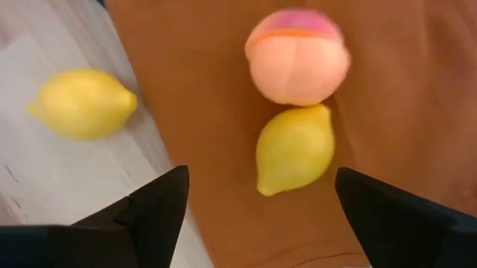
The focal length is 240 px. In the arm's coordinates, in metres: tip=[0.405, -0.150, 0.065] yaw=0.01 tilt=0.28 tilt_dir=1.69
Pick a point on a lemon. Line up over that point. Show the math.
Lemon: pixel (294, 150)
Spot straight below the gripper: (256, 161)
Gap right in the image ≈ 0.020 m
Gap up in the image ≈ 0.009 m
Image right, in the arm's axes = (cos(yaw), sin(yaw)) = (cos(0.01), sin(0.01)) = (1.000, 0.010)
Image up, in the arm's axes = (-sin(yaw), cos(yaw)) = (-0.010, 1.000)
Move = gap right * image right + gap up * image up = 0.020 * (1.000, 0.010) + 0.009 * (-0.010, 1.000) = (0.020, 0.009) m
Goal = tip + move = (0.405, -0.150) + (0.020, 0.009) = (0.425, -0.141) m
Distance to move = sqrt(0.020^2 + 0.009^2) = 0.022 m
Lined up before moving (within 0.02 m)? 0.022 >= 0.02, so no
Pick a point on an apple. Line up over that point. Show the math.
Apple: pixel (299, 56)
Spot straight below the gripper: (256, 161)
Gap right in the image ≈ 0.020 m
Gap up in the image ≈ 0.057 m
Image right, in the arm's axes = (cos(yaw), sin(yaw)) = (cos(0.01), sin(0.01)) = (1.000, 0.010)
Image up, in the arm's axes = (-sin(yaw), cos(yaw)) = (-0.010, 1.000)
Move = gap right * image right + gap up * image up = 0.020 * (1.000, 0.010) + 0.057 * (-0.010, 1.000) = (0.019, 0.057) m
Goal = tip + move = (0.405, -0.150) + (0.019, 0.057) = (0.424, -0.093) m
Distance to move = sqrt(0.019^2 + 0.057^2) = 0.060 m
Lined up before moving (within 0.02 m)? 0.060 >= 0.02, so no
